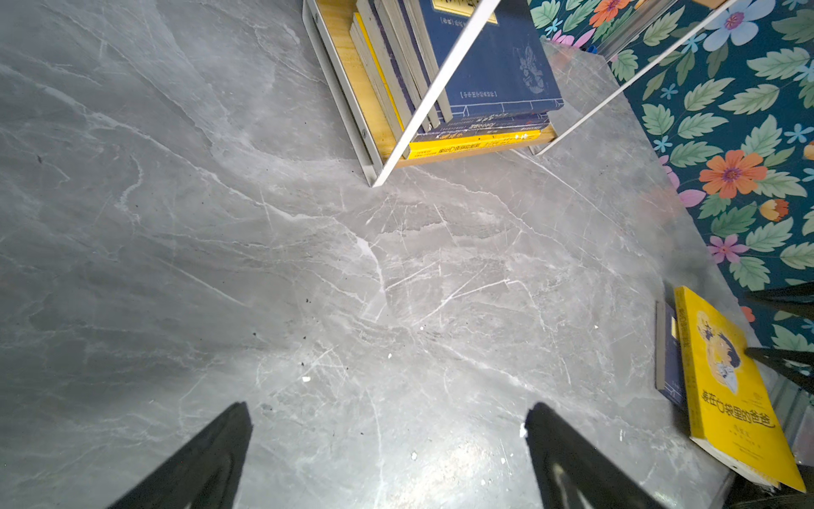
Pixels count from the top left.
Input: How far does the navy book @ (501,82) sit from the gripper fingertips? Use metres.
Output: 0.296
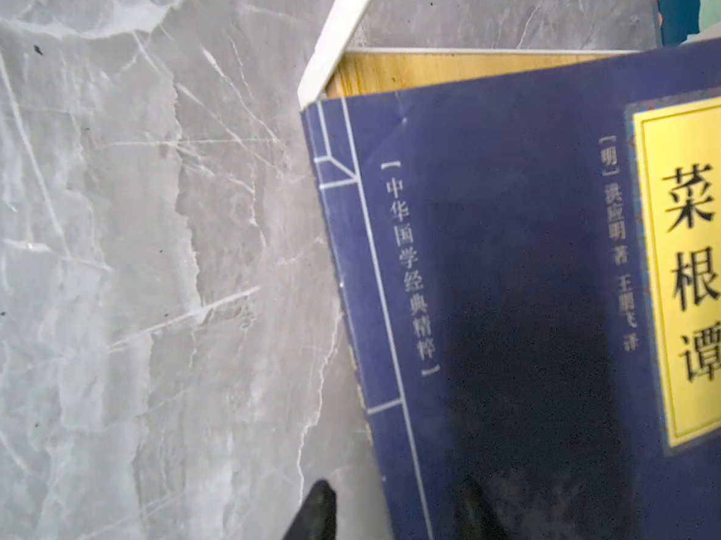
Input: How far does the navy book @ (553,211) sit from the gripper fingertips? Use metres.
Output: 0.078
